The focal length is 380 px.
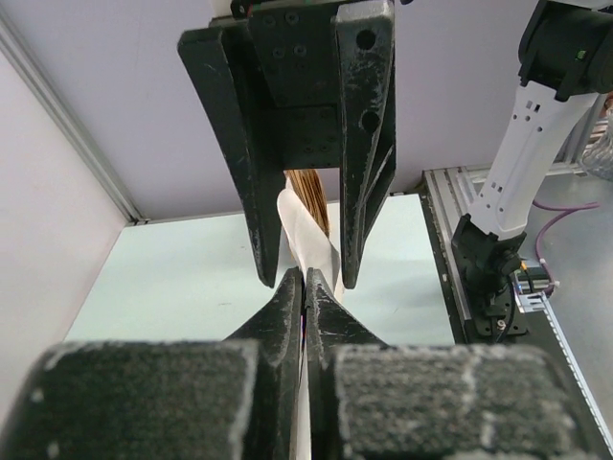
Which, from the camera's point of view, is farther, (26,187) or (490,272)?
(26,187)

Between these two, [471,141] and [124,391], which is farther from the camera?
[471,141]

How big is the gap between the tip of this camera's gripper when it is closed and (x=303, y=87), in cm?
9.1

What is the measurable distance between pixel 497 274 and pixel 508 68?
396 millimetres

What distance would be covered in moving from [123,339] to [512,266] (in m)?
0.662

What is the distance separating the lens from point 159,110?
30.03 inches

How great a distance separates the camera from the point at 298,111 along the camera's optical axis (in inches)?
7.49

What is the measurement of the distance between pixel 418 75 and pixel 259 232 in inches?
24.28

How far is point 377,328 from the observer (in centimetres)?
60.4

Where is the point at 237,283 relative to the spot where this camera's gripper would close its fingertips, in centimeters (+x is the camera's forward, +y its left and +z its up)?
(57.6, 13.9, -8.0)

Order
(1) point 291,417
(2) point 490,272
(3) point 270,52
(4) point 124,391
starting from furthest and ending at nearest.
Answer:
(2) point 490,272, (3) point 270,52, (1) point 291,417, (4) point 124,391

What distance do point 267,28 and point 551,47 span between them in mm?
339

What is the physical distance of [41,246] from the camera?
691mm

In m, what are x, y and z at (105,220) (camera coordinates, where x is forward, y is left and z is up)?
(0.871, 0.478, 0.028)

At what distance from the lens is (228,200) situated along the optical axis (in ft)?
3.065

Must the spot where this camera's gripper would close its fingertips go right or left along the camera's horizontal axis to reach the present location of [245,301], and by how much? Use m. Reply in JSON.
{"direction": "left", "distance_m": 0.117}

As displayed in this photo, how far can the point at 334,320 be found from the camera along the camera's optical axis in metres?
0.094

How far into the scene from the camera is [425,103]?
0.731 meters

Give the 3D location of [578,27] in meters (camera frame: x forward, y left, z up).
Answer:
(0.338, -0.245, 0.187)

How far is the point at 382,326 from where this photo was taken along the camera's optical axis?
60.6cm

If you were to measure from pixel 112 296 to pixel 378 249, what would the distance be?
21.49 inches

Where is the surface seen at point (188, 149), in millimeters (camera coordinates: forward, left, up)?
(829, 270, 184)

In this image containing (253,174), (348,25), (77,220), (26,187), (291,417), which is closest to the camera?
(291,417)

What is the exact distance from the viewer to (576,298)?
0.574 meters

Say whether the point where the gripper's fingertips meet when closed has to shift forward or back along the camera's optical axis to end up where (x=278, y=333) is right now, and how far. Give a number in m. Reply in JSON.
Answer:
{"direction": "back", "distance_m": 0.063}

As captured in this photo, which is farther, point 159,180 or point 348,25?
point 159,180

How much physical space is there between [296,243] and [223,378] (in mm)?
130
